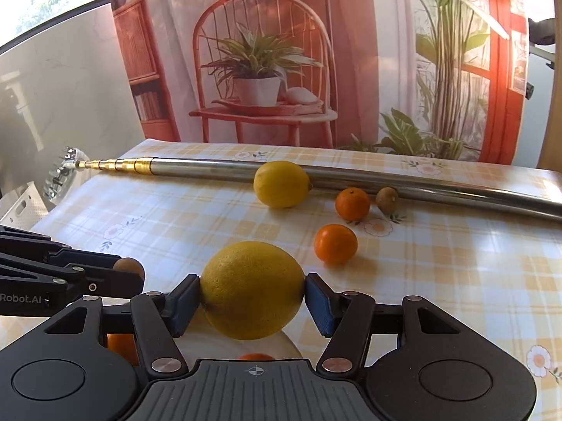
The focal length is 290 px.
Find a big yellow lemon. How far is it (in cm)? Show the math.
Location: (253, 290)
Edge pixels: (200, 290), (303, 290)
Apparent size = 303 - 200 = 103 px
Actual size ≈ 4.7 cm
Distance = focal length × actual size / apparent size = 290 × 4.7 / 103 = 13.2 cm
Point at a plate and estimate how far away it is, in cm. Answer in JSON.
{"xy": [289, 347], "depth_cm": 17.3}
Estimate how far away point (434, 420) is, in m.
0.036
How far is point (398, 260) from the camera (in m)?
0.246
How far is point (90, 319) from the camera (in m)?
0.071
